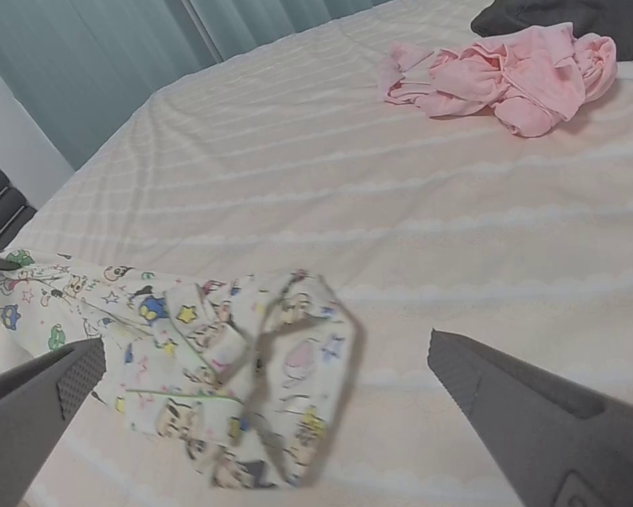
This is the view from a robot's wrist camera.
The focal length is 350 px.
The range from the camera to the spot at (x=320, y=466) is 25.6 cm.
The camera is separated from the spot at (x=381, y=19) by 87.9 cm.
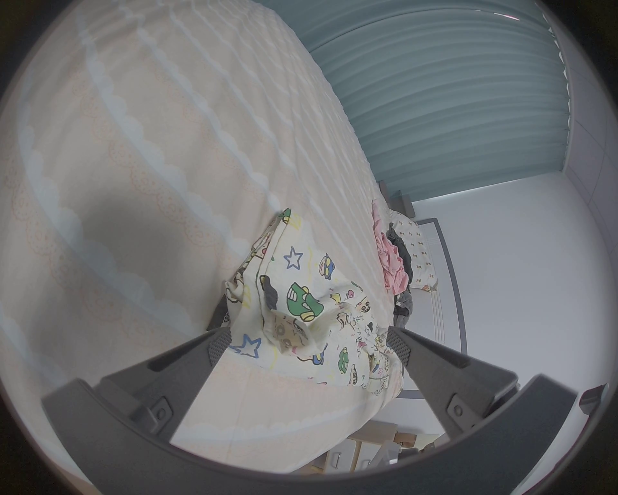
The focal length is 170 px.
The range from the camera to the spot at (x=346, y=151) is 58.7 cm.
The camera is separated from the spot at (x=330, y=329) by 15.3 cm.
